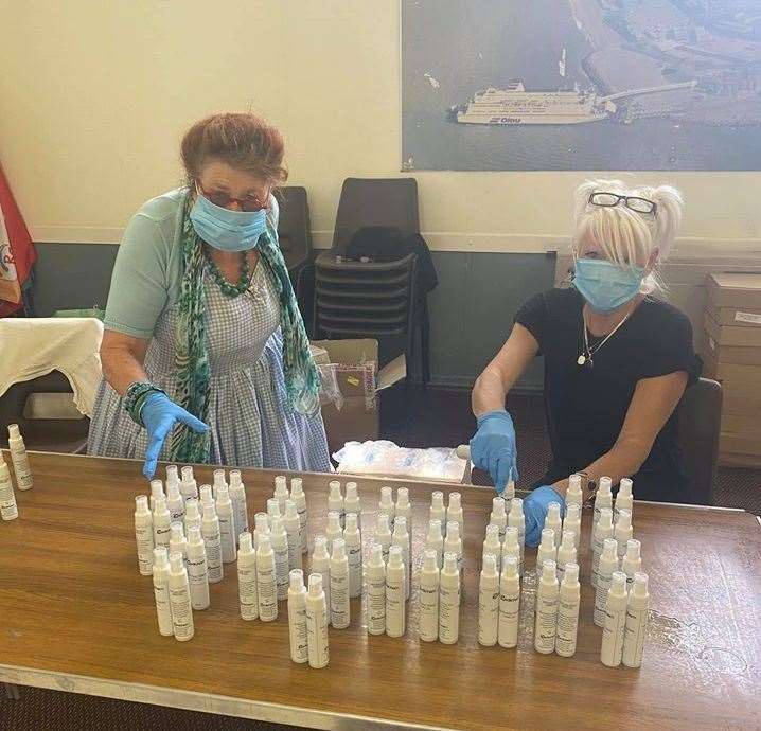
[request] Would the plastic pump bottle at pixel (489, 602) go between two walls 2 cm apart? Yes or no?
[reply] no
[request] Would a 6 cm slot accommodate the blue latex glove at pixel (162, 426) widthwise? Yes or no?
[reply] no
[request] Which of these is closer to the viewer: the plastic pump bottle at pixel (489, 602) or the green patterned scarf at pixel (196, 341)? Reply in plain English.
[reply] Between the plastic pump bottle at pixel (489, 602) and the green patterned scarf at pixel (196, 341), the one that comes first in depth is the plastic pump bottle.
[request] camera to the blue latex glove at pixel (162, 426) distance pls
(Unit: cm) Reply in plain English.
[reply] Relative to the camera, the blue latex glove at pixel (162, 426) sits at a depth of 202 cm.
